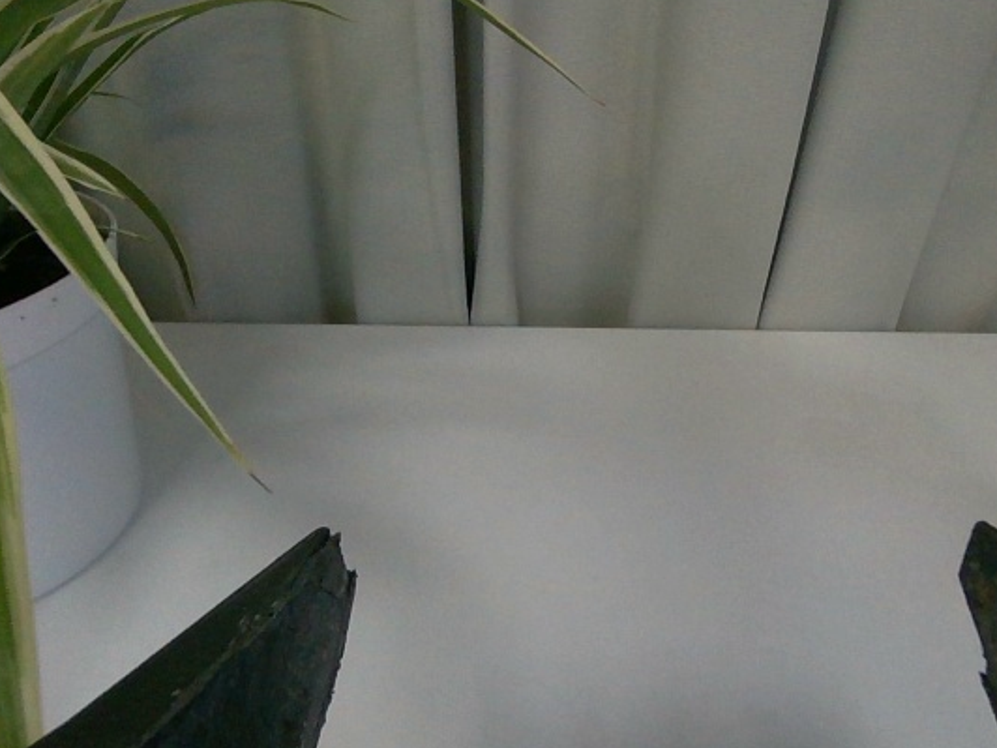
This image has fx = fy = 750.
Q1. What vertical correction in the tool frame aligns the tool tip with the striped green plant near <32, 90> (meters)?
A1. Jog 0.033 meters up.

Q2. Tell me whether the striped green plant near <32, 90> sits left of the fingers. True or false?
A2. True

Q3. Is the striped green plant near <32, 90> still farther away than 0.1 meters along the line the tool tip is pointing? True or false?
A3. True

